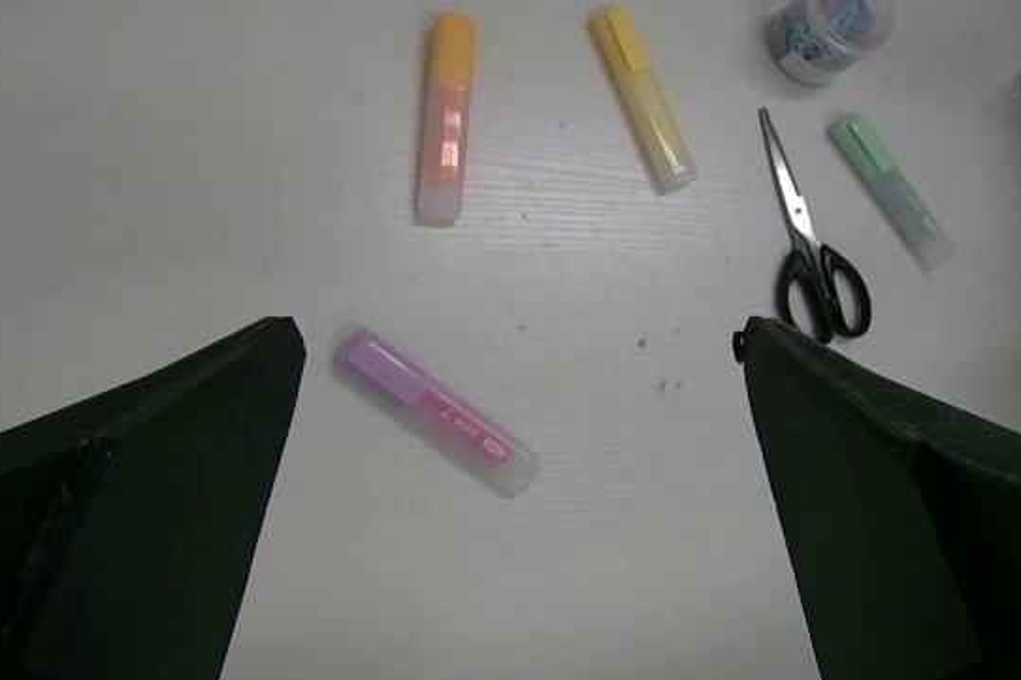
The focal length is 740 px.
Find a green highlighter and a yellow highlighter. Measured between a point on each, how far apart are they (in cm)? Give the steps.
Green highlighter: at (856, 136), depth ≈ 48.1 cm
Yellow highlighter: at (613, 25), depth ≈ 44.2 cm
Offset in the image plane ≈ 17.3 cm
Depth offset = 48.1 - 44.2 = 3.9 cm
Straight-line distance = √(offset in the image plane² + depth offset²) = √(17.3² + 3.9²) = 17.7 cm
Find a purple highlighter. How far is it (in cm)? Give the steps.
Pixel: (492, 453)
Opposite edges: (346, 340), (529, 482)
Apparent span = √((529 - 346)² + (482 - 340)²) = 232 px
Actual span ≈ 11.7 cm
Distance = focal length × actual span / apparent span = 740 × 11.7 / 232 = 37.3 cm
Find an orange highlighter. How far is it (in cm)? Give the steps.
Pixel: (454, 38)
Opposite edges: (437, 225), (455, 13)
Apparent span = √((455 - 437)² + (225 - 13)²) = 213 px
Actual span ≈ 11.9 cm
Distance = focal length × actual span / apparent span = 740 × 11.9 / 213 = 41.3 cm
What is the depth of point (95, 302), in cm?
34.2
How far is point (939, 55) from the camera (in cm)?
53.8
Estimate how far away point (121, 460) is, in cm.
8.8
